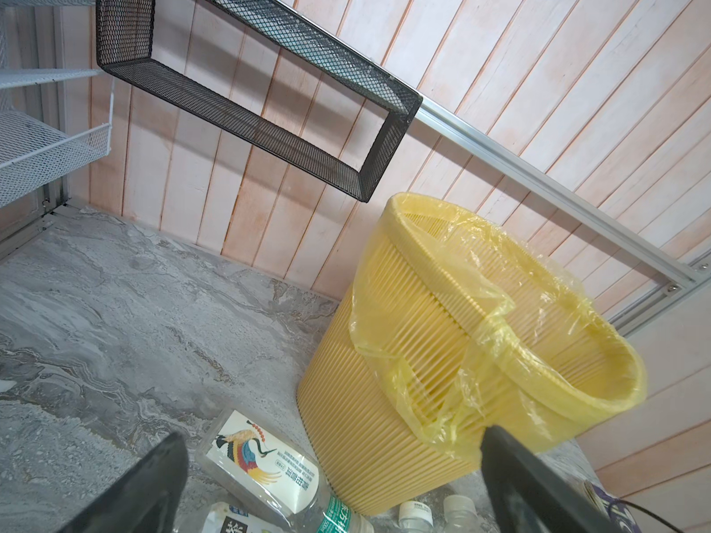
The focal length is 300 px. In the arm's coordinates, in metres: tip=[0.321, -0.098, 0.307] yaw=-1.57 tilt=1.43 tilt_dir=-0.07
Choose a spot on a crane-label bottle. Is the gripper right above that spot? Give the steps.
Crane-label bottle: pixel (257, 461)
Where the gripper would land: below the image
Gap right in the image: about 0.029 m
Gap up in the image: about 0.098 m
Image right, in the arm's axes = (cos(yaw), sin(yaw)) = (cos(-1.57), sin(-1.57)) = (0.001, -1.000)
Image up, in the arm's axes = (-sin(yaw), cos(yaw)) = (1.000, 0.001)
Move = gap right * image right + gap up * image up = 0.029 * (0.001, -1.000) + 0.098 * (1.000, 0.001) = (0.098, -0.029) m
Target = tip + move = (0.321, -0.098) + (0.098, -0.029) = (0.419, -0.127) m
Distance to move = sqrt(0.098^2 + (-0.029)^2) = 0.102 m
Lined up (within 0.02 m)? 0.102 >= 0.02, so no
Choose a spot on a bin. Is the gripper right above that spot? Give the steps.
Bin: pixel (401, 392)
Where the gripper would land: below the image
Gap right in the image: about 0.112 m
Gap up in the image: about 0.108 m
Image right, in the arm's axes = (cos(yaw), sin(yaw)) = (cos(-1.57), sin(-1.57)) = (0.001, -1.000)
Image up, in the arm's axes = (-sin(yaw), cos(yaw)) = (1.000, 0.001)
Move = gap right * image right + gap up * image up = 0.112 * (0.001, -1.000) + 0.108 * (1.000, 0.001) = (0.108, -0.112) m
Target = tip + move = (0.321, -0.098) + (0.108, -0.112) = (0.429, -0.210) m
Distance to move = sqrt(0.108^2 + (-0.112)^2) = 0.156 m
Lined up (within 0.02 m)? 0.156 >= 0.02, so no
